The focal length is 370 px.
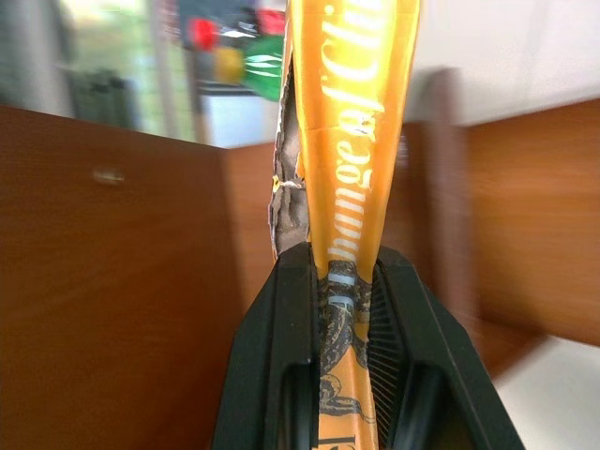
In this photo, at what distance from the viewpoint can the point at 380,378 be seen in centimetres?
7.7

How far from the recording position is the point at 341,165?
0.075m

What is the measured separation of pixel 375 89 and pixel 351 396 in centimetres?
7.2

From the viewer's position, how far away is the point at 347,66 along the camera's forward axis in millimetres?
71

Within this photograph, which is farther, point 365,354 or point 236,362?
point 365,354

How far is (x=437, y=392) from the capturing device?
0.197 feet

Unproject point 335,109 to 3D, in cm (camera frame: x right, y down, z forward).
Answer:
(0.7, -2.3, 7.3)

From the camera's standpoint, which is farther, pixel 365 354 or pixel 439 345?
pixel 365 354

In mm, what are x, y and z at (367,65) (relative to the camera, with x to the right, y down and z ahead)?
(13, -31, 71)

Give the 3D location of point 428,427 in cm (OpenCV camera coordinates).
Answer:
(2.2, 3.4, 6.2)

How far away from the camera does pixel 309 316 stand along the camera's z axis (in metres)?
0.068

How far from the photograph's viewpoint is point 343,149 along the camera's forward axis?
0.244ft

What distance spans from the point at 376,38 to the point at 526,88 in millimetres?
239

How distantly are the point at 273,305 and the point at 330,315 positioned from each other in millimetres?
17

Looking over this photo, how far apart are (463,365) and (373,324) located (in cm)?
2.4

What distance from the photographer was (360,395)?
9.1 centimetres

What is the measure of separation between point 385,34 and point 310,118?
2.1 centimetres

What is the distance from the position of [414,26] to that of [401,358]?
6.1 centimetres

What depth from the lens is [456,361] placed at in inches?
2.40

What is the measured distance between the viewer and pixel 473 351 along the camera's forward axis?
0.209 feet
